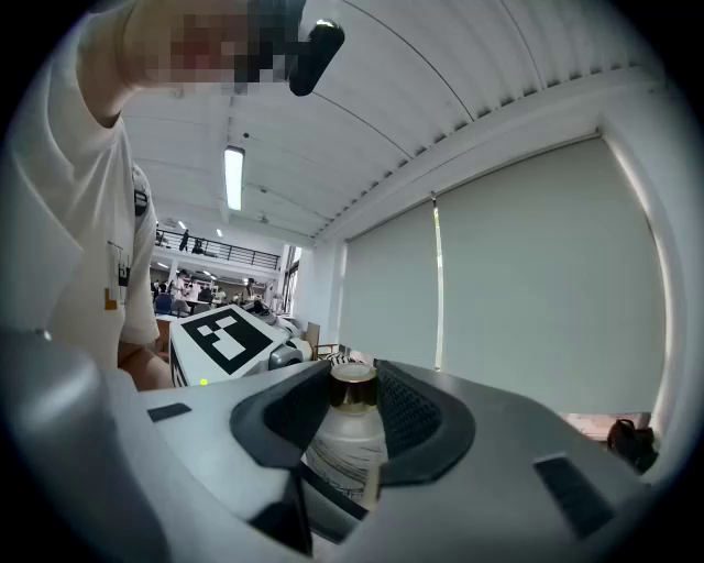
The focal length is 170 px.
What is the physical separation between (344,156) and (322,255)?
6.725 ft

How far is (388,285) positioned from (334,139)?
1751 mm

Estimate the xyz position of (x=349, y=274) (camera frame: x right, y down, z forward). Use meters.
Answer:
(-0.090, -0.111, 2.824)

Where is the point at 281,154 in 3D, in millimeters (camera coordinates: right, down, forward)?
(-852, -1467, 1565)

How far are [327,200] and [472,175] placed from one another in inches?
78.61

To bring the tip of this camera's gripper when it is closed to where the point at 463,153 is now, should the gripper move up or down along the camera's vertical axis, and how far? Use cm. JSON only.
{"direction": "up", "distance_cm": 124.1}

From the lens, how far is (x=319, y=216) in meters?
2.919

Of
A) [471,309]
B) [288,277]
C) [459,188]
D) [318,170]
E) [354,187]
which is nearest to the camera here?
[471,309]

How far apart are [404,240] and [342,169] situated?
1.157 m

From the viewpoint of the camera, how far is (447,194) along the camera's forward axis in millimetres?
1515

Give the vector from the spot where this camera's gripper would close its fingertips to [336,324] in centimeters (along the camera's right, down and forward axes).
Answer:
(-31.4, 71.4, 271.8)

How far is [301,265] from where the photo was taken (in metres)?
4.298

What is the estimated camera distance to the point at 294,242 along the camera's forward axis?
3600 mm

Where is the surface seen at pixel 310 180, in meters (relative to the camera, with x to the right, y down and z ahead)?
(-0.598, -1.366, 2.035)

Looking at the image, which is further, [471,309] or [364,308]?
[364,308]

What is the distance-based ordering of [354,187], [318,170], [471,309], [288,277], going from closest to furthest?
[471,309] → [318,170] → [354,187] → [288,277]

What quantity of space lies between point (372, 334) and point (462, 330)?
1.153 meters

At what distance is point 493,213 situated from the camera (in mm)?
1116

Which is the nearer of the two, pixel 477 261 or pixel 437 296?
pixel 477 261

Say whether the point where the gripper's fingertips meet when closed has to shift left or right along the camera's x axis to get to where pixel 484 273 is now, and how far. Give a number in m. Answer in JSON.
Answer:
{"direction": "right", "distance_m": 1.060}

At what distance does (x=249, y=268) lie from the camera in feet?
14.060

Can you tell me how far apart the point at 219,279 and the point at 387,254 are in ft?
15.777

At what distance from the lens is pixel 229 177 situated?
1437 millimetres

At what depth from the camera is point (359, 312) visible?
242.2 cm

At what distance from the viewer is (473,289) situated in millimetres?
1210

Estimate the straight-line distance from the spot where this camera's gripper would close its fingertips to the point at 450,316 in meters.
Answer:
1.527

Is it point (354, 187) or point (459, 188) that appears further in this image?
point (354, 187)
